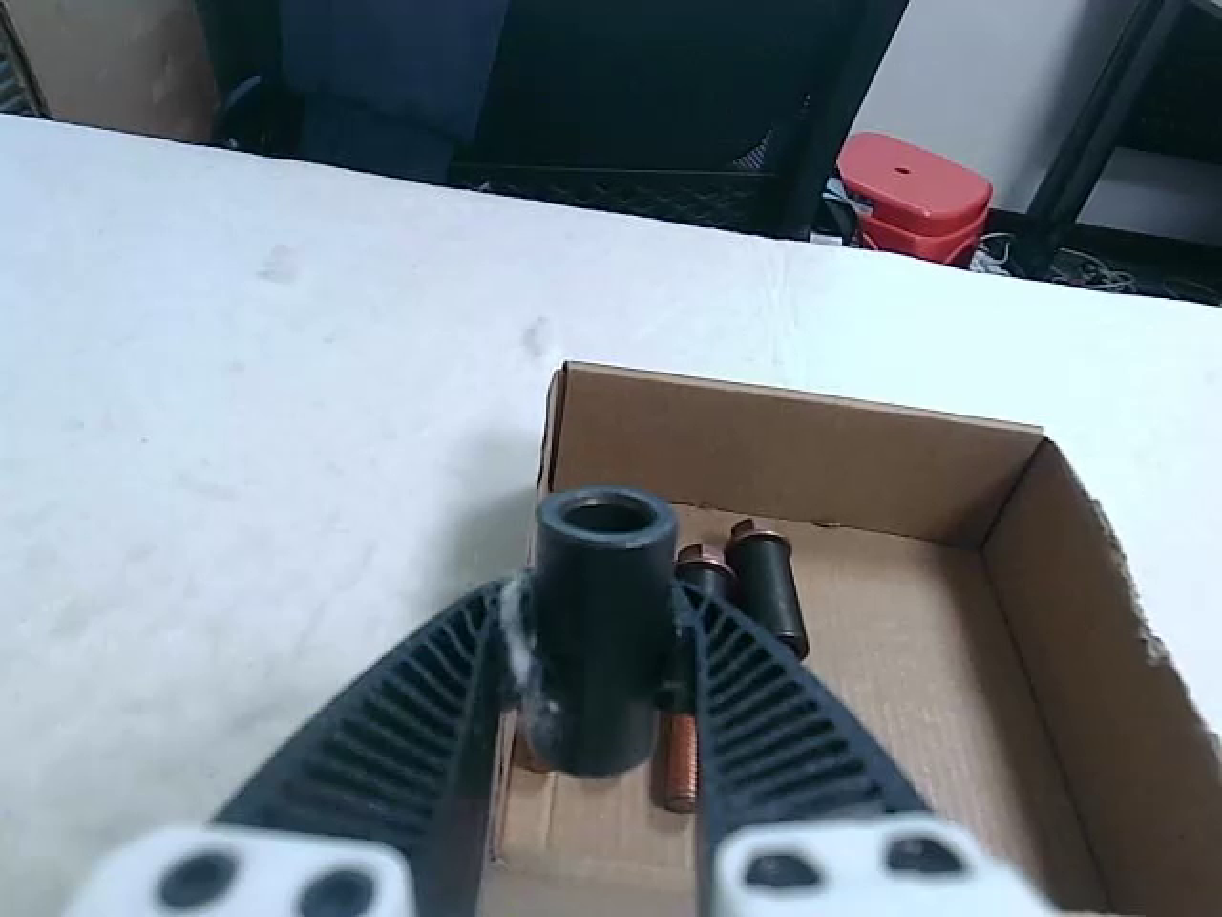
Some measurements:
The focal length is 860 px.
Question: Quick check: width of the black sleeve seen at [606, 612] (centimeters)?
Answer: For the black sleeve seen at [606, 612], the width is 2.5 cm.

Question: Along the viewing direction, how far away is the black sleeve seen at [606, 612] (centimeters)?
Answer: The distance from the camera to the black sleeve seen at [606, 612] is 11.4 cm.

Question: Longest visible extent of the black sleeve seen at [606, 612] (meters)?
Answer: Physically, the black sleeve seen at [606, 612] is about 0.041 m in length.

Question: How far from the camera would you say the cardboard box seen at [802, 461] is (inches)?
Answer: From the lens, the cardboard box seen at [802, 461] is about 11.0 in away.

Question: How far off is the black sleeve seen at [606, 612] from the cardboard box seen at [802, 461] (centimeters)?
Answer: Measured in 3D, the distance from the cardboard box seen at [802, 461] to the black sleeve seen at [606, 612] is 17.8 cm.

